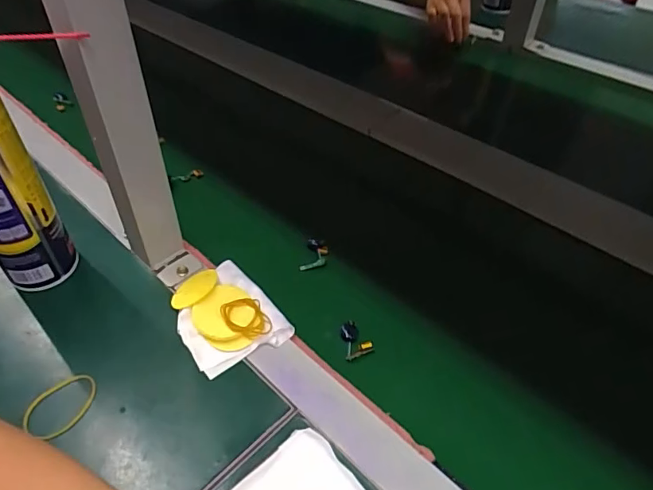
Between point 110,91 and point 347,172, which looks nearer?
point 110,91

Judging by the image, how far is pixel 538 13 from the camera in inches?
33.43

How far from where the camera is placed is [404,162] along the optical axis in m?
1.221

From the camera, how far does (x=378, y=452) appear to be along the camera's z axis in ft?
1.154

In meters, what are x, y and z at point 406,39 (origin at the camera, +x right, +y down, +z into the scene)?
(0.159, -0.411, 0.980)

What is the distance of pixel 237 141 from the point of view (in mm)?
1265

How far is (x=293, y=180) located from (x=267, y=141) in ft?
0.452

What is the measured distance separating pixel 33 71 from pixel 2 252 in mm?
502

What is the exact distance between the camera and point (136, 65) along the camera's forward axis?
1.242ft

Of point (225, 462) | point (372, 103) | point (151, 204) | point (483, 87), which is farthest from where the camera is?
point (483, 87)

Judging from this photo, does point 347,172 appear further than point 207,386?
Yes

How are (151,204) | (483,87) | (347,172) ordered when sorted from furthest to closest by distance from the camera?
1. (347,172)
2. (483,87)
3. (151,204)

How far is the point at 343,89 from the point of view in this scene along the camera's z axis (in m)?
0.754

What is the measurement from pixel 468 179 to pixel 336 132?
1.951ft

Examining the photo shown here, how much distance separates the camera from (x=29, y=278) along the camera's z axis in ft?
1.434

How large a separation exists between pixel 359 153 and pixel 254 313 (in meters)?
0.834

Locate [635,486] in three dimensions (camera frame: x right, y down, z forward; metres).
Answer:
(0.221, 0.174, 0.364)

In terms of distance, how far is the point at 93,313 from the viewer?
1.448 ft

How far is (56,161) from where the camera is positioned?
2.018 ft

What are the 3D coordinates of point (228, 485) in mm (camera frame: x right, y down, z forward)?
(-67, 165, 327)

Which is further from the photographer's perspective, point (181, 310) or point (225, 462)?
point (181, 310)

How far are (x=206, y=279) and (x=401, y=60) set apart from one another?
785 mm

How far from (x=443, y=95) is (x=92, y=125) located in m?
0.846
